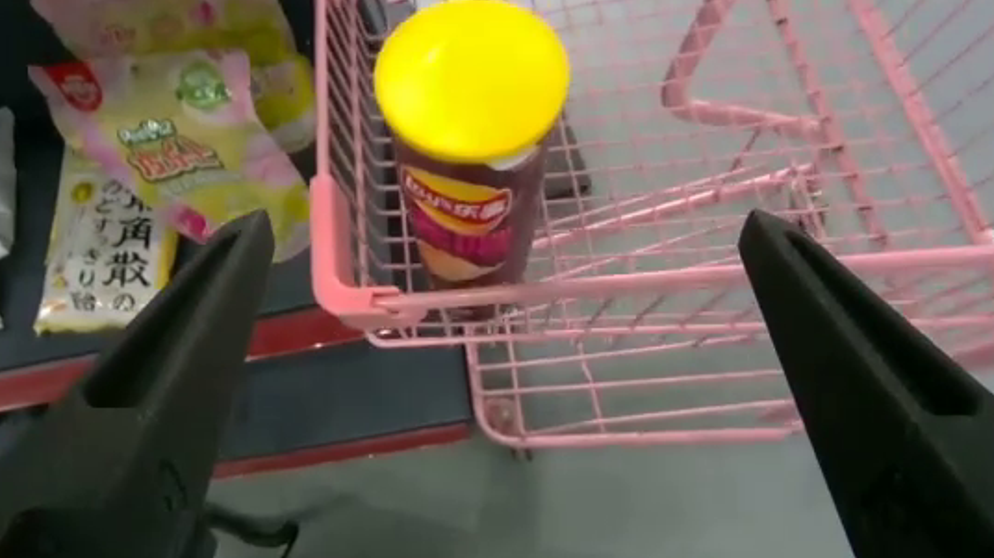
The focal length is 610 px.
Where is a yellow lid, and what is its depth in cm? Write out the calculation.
Location: (471, 63)
Edge pixels: (375, 80), (568, 80)
Apparent span = 568 - 375 = 193 px
Actual span ≈ 6.9 cm
Distance from the camera = focal length · actual span / apparent span = 610 · 6.9 / 193 = 21.8 cm
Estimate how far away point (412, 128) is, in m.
0.212
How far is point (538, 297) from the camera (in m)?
0.269
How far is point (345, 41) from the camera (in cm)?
40.8
